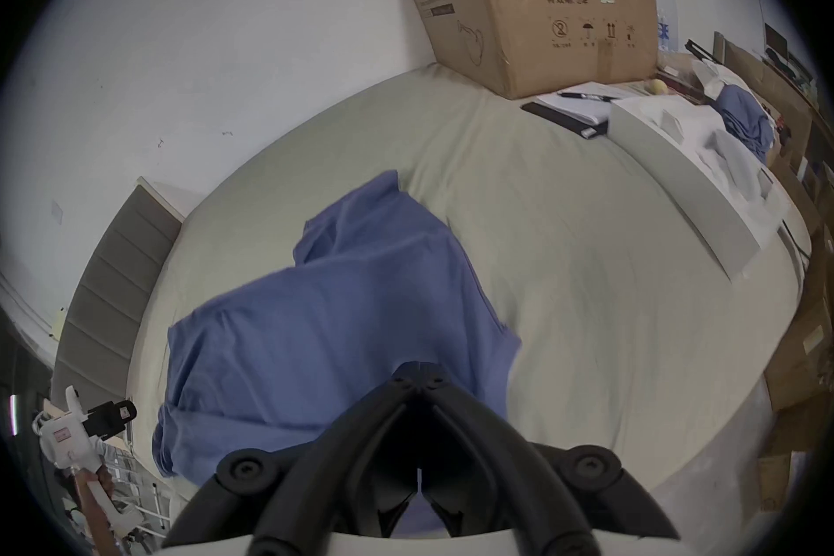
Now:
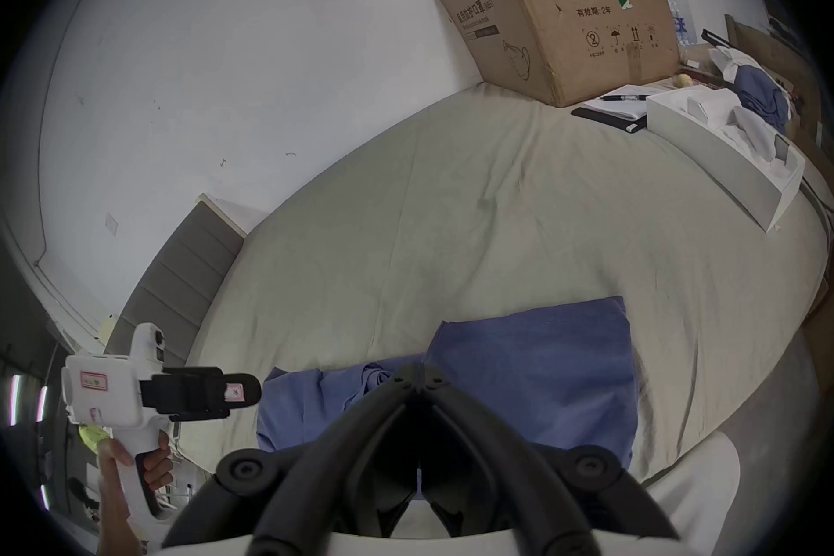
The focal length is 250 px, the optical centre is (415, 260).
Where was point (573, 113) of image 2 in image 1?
[523, 107]
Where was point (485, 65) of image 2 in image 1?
[439, 45]
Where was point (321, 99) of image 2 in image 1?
[262, 74]
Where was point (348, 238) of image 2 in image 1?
[267, 238]
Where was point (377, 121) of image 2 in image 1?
[319, 99]
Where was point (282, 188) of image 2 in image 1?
[219, 168]
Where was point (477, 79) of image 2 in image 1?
[429, 59]
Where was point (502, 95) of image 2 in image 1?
[451, 79]
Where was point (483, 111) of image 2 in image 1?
[427, 95]
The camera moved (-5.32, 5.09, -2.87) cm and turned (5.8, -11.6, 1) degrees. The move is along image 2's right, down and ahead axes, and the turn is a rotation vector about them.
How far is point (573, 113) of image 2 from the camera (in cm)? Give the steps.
Match in image 1: (523, 107)
Lens distortion: too large to triangulate
Depth ≈ 39.9 cm
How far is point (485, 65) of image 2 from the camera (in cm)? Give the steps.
Match in image 1: (439, 45)
Lens distortion: too large to triangulate
Depth ≈ 72.8 cm
